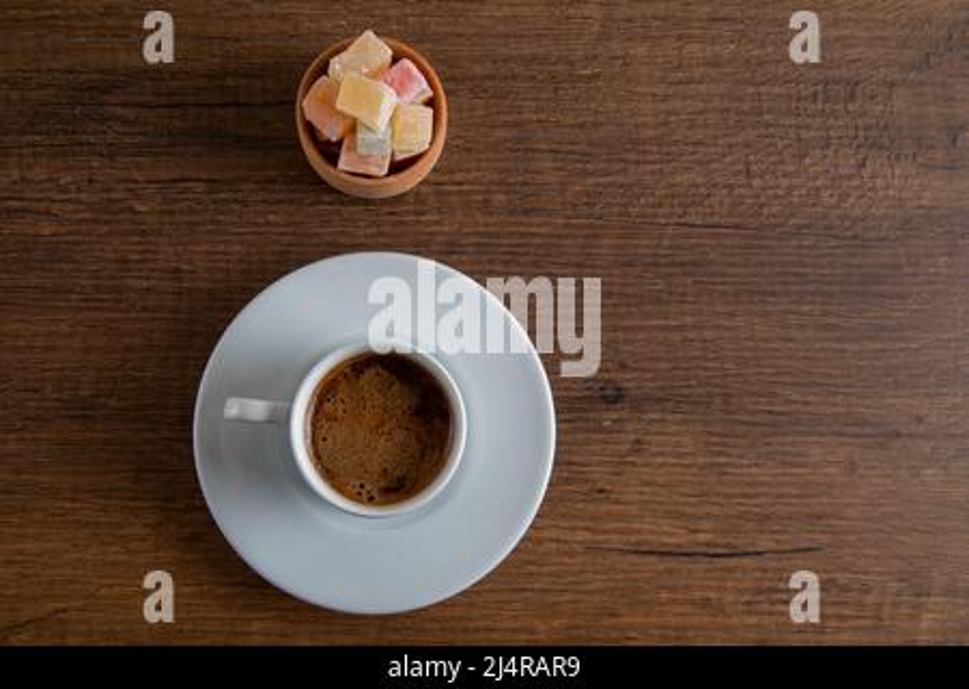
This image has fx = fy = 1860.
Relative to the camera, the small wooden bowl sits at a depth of 0.612 m.
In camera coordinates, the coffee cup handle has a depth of 0.575 m.
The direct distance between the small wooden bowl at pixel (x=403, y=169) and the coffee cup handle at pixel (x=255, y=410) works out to 0.097 m.
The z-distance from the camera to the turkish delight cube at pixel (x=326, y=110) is 0.605 m.
